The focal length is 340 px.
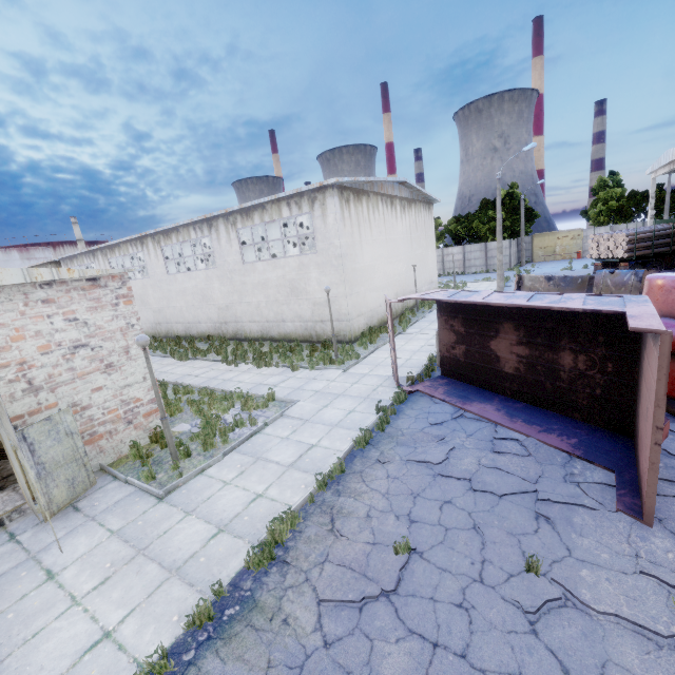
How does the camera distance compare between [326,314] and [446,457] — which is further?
[326,314]

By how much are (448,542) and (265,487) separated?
3.88m

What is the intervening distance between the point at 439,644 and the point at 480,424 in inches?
213

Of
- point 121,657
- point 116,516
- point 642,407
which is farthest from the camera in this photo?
point 116,516

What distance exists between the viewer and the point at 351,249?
1773 centimetres

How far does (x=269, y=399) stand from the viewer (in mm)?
11883

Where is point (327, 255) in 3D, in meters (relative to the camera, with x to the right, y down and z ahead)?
(-0.51, -4.18, 17.27)

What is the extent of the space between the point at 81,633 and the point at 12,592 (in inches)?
77.4

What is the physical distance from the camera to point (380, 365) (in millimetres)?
14117

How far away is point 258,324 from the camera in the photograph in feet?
69.7

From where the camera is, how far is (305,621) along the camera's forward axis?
4.52 meters

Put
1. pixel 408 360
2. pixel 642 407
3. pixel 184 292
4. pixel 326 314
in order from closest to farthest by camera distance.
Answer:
pixel 642 407
pixel 408 360
pixel 326 314
pixel 184 292

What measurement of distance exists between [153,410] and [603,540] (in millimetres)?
10929

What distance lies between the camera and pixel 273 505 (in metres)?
6.77

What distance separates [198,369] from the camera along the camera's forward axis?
17.1 meters

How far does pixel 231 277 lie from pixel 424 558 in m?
19.5

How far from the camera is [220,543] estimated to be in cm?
601

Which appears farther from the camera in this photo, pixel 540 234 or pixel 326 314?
pixel 540 234

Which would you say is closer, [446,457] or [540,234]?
[446,457]

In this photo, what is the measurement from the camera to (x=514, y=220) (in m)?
45.8

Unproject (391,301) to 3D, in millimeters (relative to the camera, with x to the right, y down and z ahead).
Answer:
(1682, -1127, 10453)

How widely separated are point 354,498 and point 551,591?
3332 mm

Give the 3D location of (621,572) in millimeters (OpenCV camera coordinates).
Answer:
(3872, 3197, 4598)
